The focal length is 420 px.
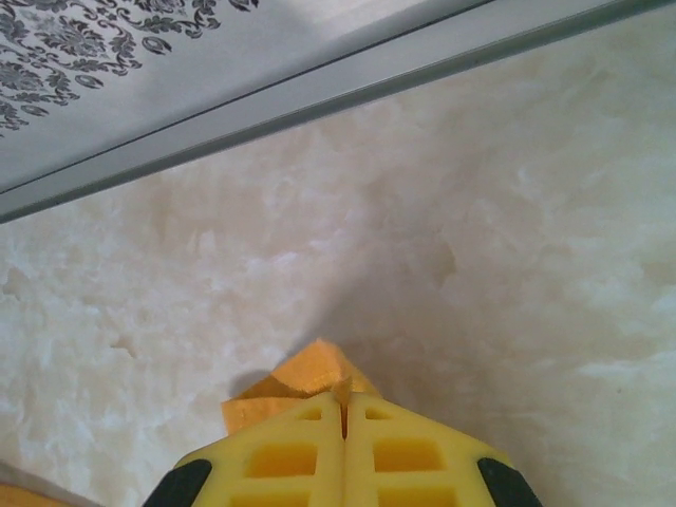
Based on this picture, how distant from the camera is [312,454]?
0.219 feet

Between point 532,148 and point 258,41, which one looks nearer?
point 532,148

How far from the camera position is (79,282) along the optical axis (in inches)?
12.26

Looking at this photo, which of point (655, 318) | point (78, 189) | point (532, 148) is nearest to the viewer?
point (655, 318)

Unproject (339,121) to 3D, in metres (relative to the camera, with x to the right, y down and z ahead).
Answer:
(0.001, -0.070, 0.213)

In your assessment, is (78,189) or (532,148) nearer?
(532,148)

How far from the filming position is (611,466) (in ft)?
0.503

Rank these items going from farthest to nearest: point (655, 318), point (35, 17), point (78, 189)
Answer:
point (78, 189), point (35, 17), point (655, 318)

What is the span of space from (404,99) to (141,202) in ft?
0.625

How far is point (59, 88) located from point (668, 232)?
12.60 inches

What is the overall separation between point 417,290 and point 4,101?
11.06 inches

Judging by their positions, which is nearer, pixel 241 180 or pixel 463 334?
pixel 463 334

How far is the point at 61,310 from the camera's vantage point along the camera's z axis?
32.1 cm

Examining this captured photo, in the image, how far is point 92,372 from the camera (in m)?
0.300

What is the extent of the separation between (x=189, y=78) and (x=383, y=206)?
0.480ft

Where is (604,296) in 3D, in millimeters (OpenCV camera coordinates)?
(101, 15, 157)

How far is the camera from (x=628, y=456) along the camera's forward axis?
151 mm

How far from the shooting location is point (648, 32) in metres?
0.154

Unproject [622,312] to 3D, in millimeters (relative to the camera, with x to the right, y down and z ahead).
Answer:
(106, 20, 154)

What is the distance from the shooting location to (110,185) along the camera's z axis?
12.09 inches

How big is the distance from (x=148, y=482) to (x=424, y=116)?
27.8cm

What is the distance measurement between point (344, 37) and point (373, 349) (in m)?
0.159

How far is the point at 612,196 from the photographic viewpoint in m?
0.157
